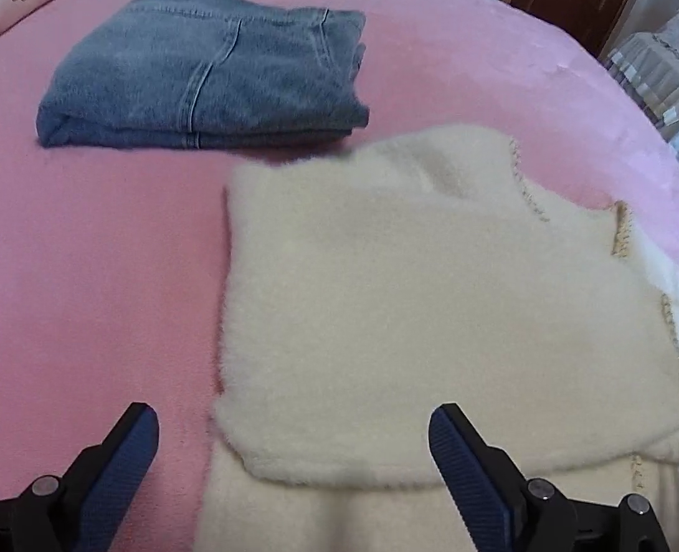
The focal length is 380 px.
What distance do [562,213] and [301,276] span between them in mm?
267

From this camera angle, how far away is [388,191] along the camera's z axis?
0.883 ft

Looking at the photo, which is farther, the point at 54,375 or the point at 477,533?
the point at 54,375

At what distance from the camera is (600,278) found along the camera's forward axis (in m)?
0.277

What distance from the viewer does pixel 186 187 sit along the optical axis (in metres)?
0.247

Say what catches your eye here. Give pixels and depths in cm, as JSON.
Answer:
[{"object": "cream sweater", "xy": [417, 321], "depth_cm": 21.7}, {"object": "pink bedspread", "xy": [12, 290], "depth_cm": 17.3}, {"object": "folded jeans", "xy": [211, 71], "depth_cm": 26.9}]

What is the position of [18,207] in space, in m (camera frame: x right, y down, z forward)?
(-0.230, -0.057, 0.205)

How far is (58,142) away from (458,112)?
1.294ft

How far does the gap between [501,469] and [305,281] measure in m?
0.154

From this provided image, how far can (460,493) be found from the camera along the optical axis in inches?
3.38

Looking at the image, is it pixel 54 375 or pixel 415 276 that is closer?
pixel 54 375

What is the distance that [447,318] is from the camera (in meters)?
0.222

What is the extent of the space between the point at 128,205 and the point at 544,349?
0.291 meters

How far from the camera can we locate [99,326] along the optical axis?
0.179 meters

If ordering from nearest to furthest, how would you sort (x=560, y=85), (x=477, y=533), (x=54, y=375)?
(x=477, y=533) < (x=54, y=375) < (x=560, y=85)

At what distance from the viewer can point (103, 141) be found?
25.4 cm

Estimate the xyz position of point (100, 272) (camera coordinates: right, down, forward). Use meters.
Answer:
(-0.141, -0.004, 0.196)

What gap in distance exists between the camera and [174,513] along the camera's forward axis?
0.449ft
